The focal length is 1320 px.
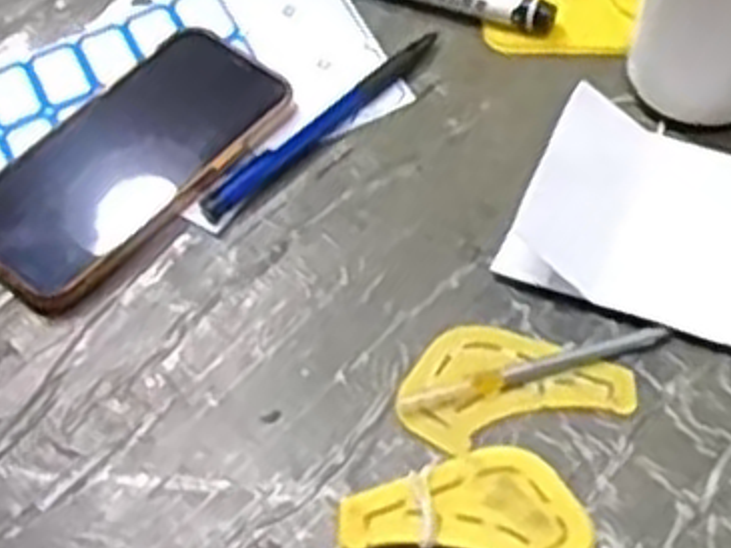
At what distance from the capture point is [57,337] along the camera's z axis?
534 millimetres

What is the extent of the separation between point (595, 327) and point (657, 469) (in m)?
0.065

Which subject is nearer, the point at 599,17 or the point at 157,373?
the point at 157,373

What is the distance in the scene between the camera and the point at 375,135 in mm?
586

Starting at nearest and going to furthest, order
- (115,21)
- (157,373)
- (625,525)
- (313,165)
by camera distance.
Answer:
(625,525) → (157,373) → (313,165) → (115,21)

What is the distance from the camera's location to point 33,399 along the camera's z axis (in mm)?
520

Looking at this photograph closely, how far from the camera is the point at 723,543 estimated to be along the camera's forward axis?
463mm

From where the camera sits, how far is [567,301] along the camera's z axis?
52.5 cm

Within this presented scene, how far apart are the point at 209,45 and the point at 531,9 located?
15.0 centimetres

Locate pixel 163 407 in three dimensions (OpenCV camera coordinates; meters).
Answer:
(-0.078, 0.051, 0.512)

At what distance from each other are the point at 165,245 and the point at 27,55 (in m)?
0.142

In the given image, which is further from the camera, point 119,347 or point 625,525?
point 119,347

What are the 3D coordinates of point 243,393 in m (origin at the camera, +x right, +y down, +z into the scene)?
(-0.047, 0.046, 0.513)

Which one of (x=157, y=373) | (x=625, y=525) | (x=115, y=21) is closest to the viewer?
(x=625, y=525)

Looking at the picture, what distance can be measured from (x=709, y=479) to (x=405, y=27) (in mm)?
259

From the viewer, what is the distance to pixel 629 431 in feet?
1.610

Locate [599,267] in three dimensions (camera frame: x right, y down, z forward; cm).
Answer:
(9.3, -0.3, 52.5)

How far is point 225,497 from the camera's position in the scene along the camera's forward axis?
0.487m

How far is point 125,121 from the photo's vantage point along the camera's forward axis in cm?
58.9

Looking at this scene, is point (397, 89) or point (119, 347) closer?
point (119, 347)

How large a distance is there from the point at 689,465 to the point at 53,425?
24.0cm

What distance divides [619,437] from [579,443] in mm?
15

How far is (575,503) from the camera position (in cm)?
47.3
